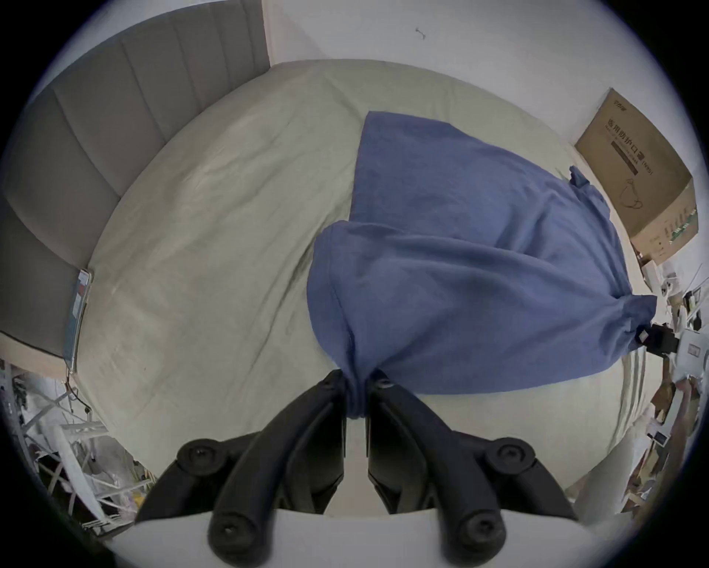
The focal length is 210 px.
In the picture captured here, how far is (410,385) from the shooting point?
0.134 meters

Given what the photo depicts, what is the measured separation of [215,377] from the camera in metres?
0.129

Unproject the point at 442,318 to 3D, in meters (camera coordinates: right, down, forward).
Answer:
(0.067, 0.026, 0.150)

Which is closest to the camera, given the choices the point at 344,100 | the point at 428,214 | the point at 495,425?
the point at 495,425

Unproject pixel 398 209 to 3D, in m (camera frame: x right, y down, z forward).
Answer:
(0.042, -0.072, 0.191)

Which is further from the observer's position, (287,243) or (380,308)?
(287,243)

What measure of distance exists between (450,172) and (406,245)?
138 millimetres

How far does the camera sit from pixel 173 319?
5.57 inches

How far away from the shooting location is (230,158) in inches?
8.57

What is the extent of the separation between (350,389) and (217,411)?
0.379 feet

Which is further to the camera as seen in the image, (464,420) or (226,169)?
(226,169)

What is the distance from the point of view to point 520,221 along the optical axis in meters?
0.190

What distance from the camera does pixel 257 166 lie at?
20.9cm

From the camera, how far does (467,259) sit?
0.542 feet

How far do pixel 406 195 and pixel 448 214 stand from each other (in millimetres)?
47

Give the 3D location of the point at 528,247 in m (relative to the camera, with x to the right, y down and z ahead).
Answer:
(0.185, -0.040, 0.172)

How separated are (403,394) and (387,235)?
4.99 inches

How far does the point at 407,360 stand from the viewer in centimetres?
14.0

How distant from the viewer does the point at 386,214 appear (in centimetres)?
18.7

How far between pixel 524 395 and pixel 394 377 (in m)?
0.131

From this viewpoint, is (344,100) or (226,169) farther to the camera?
(344,100)

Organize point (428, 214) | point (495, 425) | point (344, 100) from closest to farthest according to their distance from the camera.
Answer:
point (495, 425) < point (428, 214) < point (344, 100)

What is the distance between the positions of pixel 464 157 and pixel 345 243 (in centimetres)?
22.7
